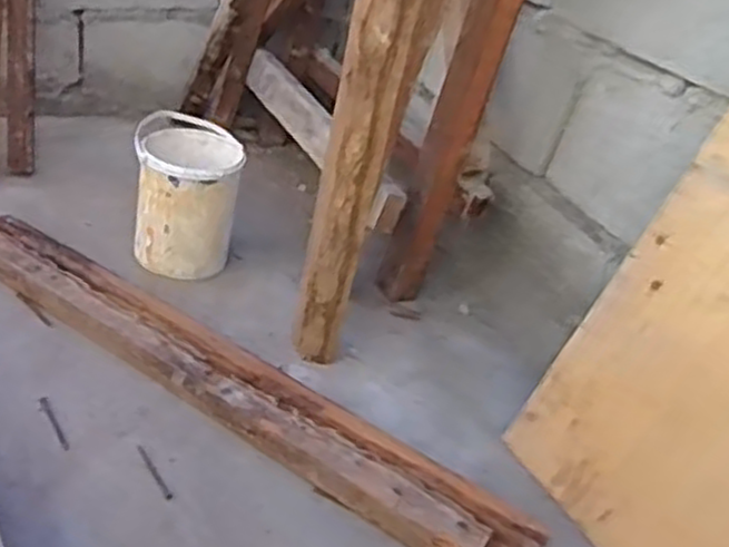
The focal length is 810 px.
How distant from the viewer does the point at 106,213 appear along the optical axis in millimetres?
1496

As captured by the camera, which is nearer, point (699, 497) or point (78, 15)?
point (699, 497)

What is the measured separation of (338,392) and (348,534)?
27.4cm

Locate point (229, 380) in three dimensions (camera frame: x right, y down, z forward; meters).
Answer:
(-0.185, 0.145, 1.080)

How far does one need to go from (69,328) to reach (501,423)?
25.44 inches

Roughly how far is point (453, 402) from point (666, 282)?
0.336m

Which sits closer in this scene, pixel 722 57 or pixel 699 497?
pixel 699 497

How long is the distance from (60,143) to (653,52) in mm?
1144

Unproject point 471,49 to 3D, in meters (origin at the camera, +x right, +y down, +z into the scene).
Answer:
(0.147, -0.333, 1.313)

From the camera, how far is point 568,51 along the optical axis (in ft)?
4.421

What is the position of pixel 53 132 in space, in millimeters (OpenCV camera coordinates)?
(-694, -320, 1738)

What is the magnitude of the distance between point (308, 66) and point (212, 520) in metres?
1.160

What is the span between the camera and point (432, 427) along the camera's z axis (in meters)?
1.187

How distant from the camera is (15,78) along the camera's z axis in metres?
1.479

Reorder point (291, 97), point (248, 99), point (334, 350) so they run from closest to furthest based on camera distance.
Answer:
point (334, 350) < point (291, 97) < point (248, 99)

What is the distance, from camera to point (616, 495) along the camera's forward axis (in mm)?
1042

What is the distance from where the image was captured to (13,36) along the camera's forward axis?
147.1cm

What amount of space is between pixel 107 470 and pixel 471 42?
2.729 feet

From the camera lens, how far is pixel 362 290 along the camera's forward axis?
1.448m

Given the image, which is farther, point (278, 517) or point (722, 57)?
point (722, 57)

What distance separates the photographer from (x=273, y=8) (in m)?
1.728

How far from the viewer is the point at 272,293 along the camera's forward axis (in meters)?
1.367

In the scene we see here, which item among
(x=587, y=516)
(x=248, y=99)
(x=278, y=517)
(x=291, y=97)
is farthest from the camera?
(x=248, y=99)
